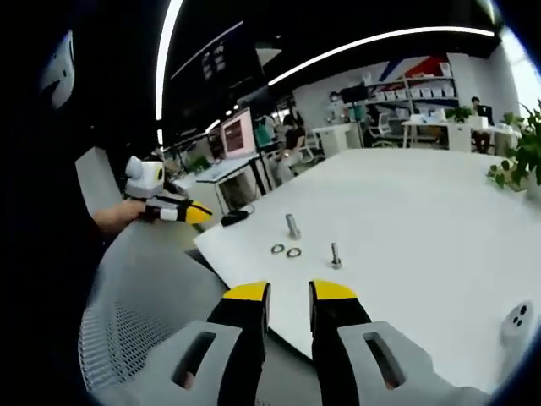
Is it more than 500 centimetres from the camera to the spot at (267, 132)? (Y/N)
N.
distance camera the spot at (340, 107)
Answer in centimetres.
Around 430.8 centimetres.
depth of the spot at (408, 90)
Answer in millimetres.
Around 3332 millimetres.
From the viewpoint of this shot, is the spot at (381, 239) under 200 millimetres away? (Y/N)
N.
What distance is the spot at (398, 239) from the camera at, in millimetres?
Around 330 millimetres.
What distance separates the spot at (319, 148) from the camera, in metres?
Around 3.862 metres.
